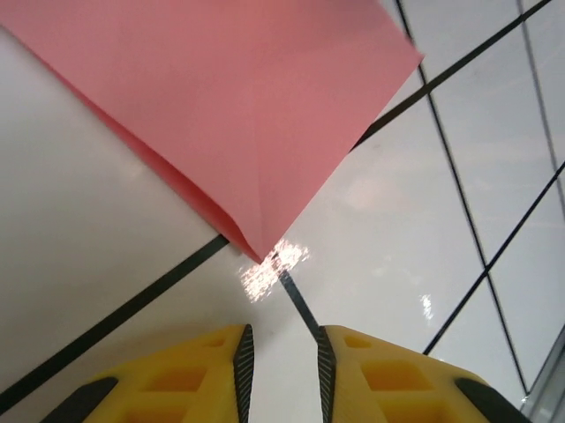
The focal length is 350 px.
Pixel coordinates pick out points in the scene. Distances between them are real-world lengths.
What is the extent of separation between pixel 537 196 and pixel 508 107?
0.204 feet

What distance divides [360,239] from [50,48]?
10.8cm

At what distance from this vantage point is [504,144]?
0.19m

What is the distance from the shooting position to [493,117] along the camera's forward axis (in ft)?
0.59

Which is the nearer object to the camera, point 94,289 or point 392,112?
point 94,289

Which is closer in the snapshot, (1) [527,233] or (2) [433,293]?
(2) [433,293]

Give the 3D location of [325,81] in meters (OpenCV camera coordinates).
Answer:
(0.015, -0.045, 0.119)

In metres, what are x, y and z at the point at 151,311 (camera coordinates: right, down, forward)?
(-0.034, 0.026, 0.091)

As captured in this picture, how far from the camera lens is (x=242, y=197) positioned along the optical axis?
104 mm

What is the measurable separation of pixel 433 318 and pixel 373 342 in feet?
0.32

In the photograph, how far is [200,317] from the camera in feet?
0.32

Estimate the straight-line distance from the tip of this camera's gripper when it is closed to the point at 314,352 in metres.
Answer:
0.03

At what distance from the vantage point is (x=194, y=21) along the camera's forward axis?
9.4 cm

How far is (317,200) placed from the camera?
0.392 feet

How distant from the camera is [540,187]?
0.21 metres

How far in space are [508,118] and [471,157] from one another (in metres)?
0.04

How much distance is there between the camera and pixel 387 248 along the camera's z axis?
140 mm

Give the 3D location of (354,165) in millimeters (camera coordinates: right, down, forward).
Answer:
(27, -18, 128)

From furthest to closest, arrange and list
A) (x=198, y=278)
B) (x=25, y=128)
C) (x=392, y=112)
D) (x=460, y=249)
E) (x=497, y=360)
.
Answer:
(x=497, y=360)
(x=460, y=249)
(x=392, y=112)
(x=198, y=278)
(x=25, y=128)

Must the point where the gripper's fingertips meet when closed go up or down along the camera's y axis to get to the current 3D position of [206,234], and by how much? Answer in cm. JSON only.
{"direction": "up", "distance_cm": 2.8}

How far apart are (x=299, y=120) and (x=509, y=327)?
179 mm

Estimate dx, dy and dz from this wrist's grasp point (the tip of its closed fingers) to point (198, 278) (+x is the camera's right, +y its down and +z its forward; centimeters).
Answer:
(-2.5, -1.6, 0.4)

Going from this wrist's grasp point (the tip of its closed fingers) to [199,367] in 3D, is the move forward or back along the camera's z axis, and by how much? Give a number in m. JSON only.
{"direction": "back", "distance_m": 0.024}

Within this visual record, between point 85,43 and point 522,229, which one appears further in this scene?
point 522,229

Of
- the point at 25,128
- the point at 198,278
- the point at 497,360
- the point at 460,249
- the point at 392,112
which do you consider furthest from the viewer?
the point at 497,360

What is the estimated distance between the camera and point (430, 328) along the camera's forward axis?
15.7 cm
